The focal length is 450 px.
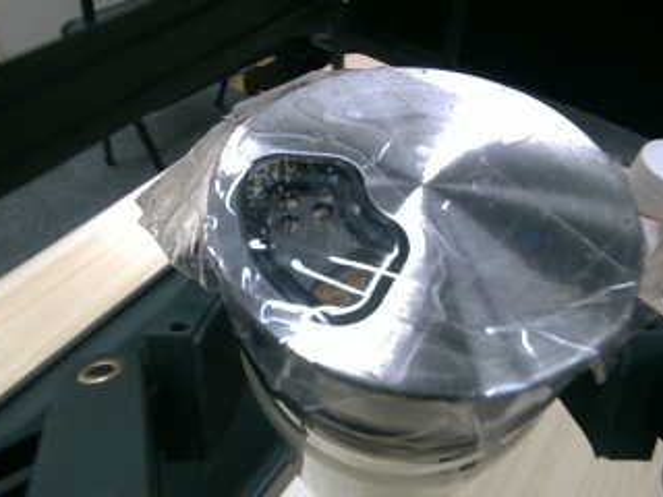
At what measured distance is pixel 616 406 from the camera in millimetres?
74

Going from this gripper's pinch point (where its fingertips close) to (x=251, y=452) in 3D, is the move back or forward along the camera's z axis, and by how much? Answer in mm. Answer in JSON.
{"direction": "forward", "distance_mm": 212}

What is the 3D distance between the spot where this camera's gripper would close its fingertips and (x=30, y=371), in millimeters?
354

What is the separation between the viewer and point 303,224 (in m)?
0.07

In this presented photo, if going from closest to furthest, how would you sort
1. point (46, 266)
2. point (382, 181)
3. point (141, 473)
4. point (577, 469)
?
point (141, 473)
point (382, 181)
point (577, 469)
point (46, 266)

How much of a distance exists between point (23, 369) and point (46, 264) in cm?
10.7

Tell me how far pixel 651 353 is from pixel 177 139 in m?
1.70

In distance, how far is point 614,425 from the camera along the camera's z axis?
7.5cm

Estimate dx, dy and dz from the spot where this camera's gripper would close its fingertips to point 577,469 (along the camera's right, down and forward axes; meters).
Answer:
(0.164, 0.153, 0.204)

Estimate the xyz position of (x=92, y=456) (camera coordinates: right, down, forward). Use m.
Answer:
(-0.030, 0.026, 0.057)

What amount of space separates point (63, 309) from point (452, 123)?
1.378 ft

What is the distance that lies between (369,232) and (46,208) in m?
1.58

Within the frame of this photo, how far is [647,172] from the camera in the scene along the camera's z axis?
0.34m

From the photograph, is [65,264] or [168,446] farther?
[65,264]

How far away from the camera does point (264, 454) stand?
0.32 metres

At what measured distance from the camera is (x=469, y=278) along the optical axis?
66 mm

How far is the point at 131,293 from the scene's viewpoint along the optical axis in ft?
1.31

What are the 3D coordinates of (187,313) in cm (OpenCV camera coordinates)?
(-2.5, 1.1, 7.9)

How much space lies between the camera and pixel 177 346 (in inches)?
2.91

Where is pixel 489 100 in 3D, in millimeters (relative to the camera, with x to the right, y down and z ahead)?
(31, -29, 88)

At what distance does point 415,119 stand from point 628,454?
0.234 feet

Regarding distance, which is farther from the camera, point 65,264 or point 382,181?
point 65,264

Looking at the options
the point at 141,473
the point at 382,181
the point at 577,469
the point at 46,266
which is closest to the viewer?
the point at 141,473

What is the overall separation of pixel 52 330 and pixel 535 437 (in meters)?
0.40

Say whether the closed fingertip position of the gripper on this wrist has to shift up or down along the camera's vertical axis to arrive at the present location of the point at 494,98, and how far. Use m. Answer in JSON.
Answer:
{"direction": "up", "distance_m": 0.037}

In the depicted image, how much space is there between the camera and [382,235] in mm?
70
